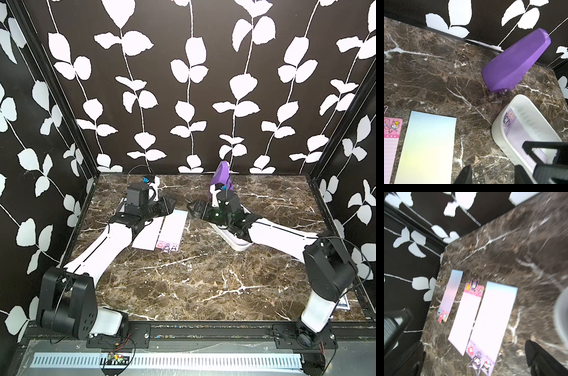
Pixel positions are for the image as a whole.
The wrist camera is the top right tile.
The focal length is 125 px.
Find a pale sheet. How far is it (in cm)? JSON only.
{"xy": [425, 155], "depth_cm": 24.5}
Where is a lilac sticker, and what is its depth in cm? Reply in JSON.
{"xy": [518, 130], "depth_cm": 39.8}
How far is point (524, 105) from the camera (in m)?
0.39
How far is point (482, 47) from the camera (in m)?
0.50
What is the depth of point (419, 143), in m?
0.25
